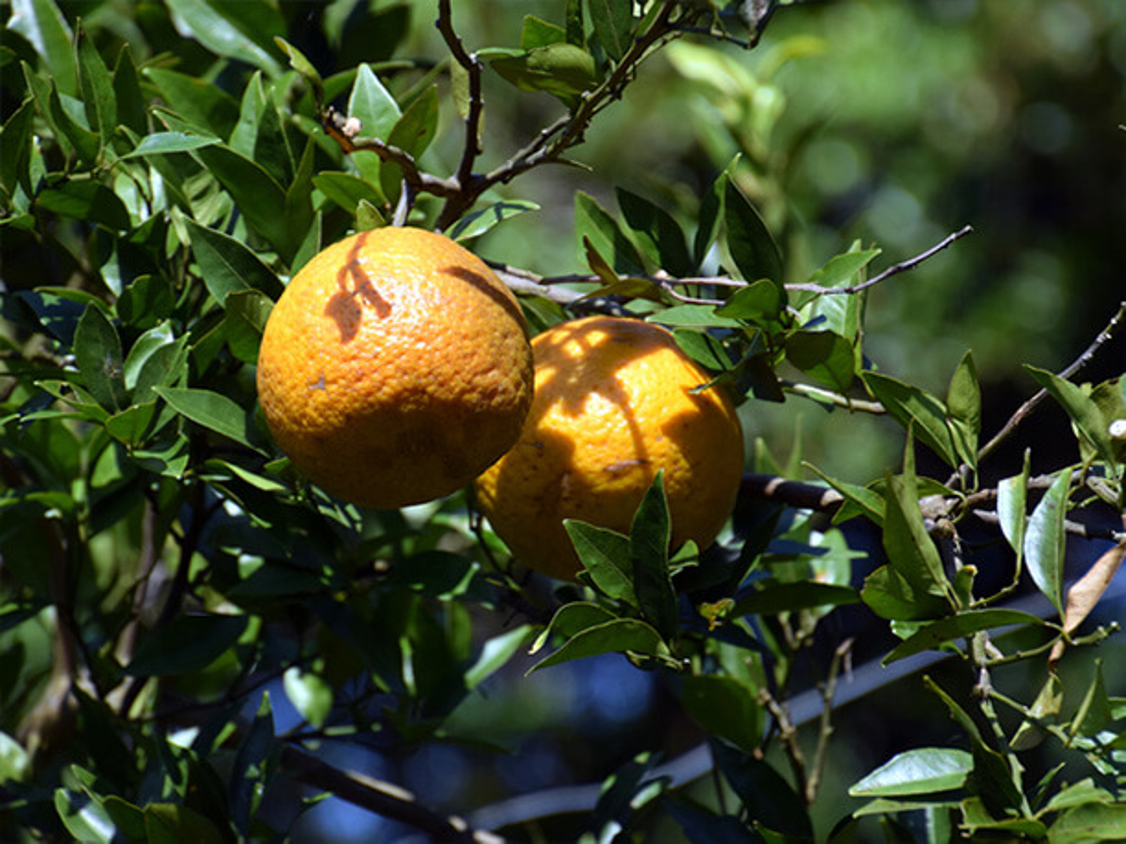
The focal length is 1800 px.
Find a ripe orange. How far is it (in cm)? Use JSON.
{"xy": [394, 368], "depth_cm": 47.9}
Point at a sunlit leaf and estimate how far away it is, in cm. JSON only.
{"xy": [1049, 539], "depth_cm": 48.4}
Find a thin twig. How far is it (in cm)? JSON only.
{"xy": [885, 273], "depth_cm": 51.4}
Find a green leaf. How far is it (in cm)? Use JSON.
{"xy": [654, 559], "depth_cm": 49.6}
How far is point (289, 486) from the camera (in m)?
0.55
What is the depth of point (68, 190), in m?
0.55
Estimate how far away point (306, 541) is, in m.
0.59
